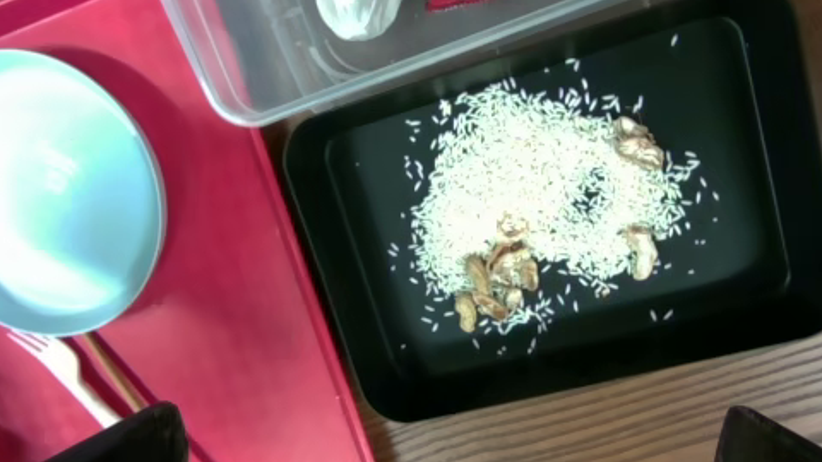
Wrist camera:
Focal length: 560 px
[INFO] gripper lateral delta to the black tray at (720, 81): 0.15 meters to the right.
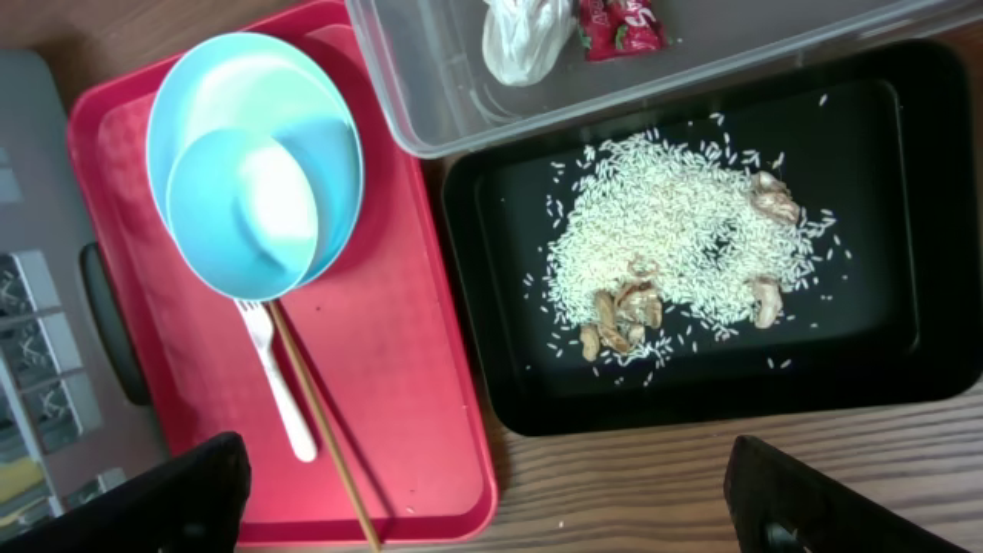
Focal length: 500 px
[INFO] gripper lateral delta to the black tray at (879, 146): 0.22 meters to the right.
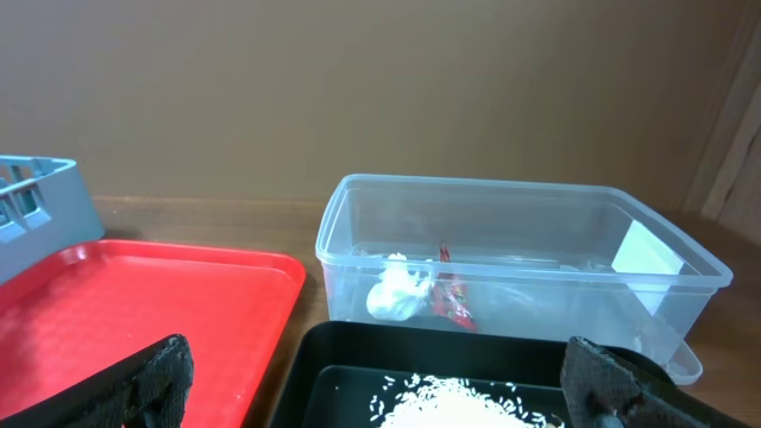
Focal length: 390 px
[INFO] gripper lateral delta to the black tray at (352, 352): 0.02 meters to the left.
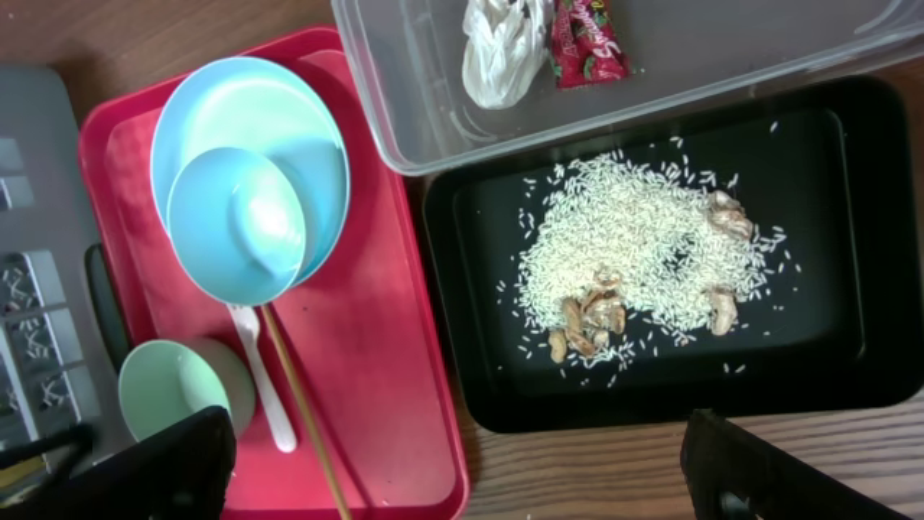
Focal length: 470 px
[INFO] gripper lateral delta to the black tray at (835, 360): 0.24 meters to the right.
